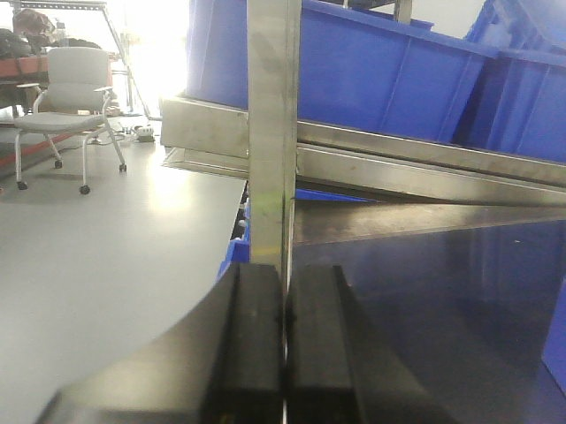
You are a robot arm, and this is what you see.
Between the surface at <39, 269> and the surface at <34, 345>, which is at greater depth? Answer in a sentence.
I think the surface at <39, 269>.
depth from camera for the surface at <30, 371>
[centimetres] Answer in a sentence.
It's about 133.0 cm away.
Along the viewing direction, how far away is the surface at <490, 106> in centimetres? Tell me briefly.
Looks like 68.8 cm.
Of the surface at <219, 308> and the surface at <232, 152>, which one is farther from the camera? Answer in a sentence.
The surface at <232, 152> sits farther back.
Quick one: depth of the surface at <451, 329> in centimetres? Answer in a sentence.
I'd say 33.7 cm.
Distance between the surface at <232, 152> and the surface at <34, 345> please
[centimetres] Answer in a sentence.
It comes to 122.3 cm.
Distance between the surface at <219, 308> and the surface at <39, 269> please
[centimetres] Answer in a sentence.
They're about 207.4 cm apart.
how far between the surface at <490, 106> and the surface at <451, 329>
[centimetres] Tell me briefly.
roughly 47.1 cm
